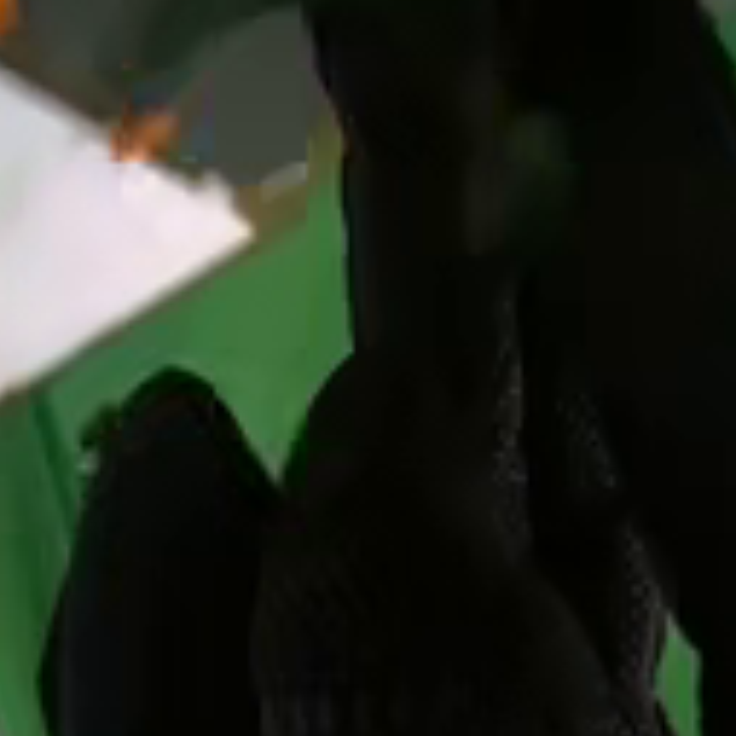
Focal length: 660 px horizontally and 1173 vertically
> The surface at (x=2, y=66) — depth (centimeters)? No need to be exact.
13 cm
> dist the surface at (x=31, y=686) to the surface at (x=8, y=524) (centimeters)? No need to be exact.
20 cm
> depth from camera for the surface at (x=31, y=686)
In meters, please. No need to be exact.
1.41 m
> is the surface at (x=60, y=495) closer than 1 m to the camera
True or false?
False
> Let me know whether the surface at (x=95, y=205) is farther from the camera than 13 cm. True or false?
True
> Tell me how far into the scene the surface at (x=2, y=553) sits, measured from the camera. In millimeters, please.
1402 mm
